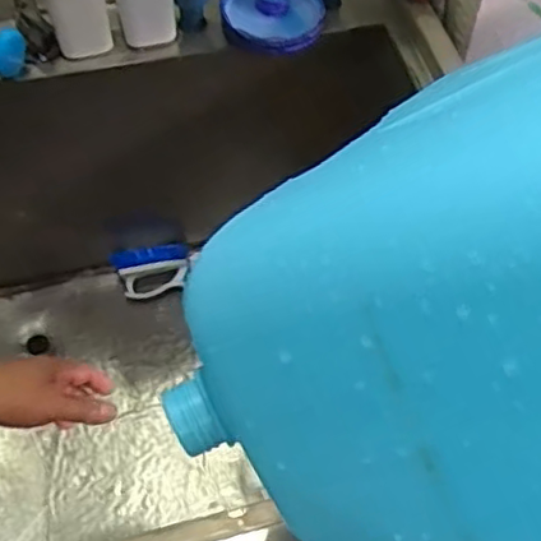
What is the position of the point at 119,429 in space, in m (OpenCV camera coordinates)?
(-0.203, 0.215, 1.048)

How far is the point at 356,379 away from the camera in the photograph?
0.27 metres

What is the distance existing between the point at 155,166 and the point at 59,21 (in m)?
0.25

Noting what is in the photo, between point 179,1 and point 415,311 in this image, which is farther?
point 179,1

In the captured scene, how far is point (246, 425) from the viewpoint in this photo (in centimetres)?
31.0

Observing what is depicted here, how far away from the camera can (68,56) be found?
0.86 meters

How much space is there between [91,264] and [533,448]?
100.1 cm

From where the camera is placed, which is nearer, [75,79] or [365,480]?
[365,480]

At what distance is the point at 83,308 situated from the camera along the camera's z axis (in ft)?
3.87

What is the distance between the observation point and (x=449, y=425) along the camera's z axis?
256mm

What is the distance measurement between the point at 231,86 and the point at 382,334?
2.354ft

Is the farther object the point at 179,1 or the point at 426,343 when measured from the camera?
the point at 179,1

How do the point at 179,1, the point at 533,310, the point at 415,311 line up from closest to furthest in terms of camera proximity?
the point at 533,310
the point at 415,311
the point at 179,1

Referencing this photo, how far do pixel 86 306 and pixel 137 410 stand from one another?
0.658 ft

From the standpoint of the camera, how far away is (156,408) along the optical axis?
3.496 feet

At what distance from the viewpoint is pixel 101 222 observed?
3.564ft

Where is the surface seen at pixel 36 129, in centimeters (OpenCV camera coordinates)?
(-27.7, -16.8, 93.5)

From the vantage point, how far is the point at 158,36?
912 millimetres

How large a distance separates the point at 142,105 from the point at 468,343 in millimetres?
760

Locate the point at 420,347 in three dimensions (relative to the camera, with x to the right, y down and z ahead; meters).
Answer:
(0.050, 0.026, 0.249)

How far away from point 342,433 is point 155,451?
79.7 centimetres

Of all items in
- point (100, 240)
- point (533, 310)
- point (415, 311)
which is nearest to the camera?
point (533, 310)

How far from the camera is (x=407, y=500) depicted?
0.28 meters
